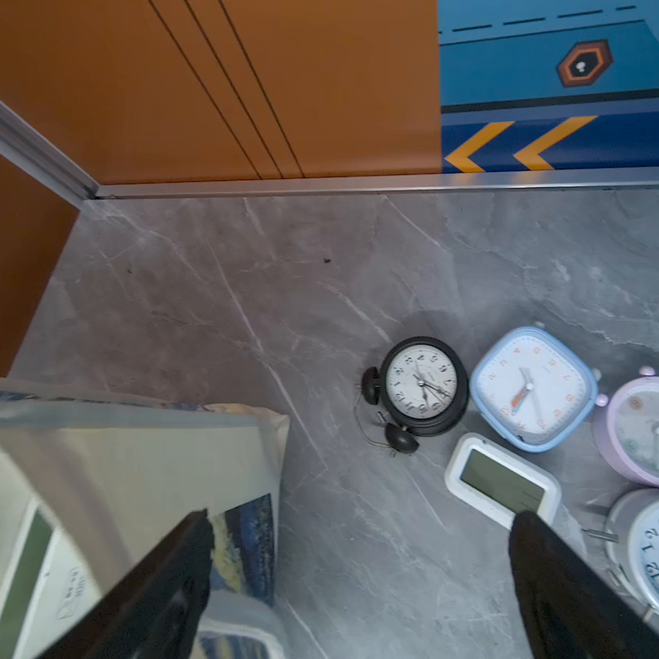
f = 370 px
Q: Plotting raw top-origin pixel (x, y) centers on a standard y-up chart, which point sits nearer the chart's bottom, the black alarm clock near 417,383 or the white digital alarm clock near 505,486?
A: The black alarm clock
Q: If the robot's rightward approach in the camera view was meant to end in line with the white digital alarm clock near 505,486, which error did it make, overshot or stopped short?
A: Stopped short
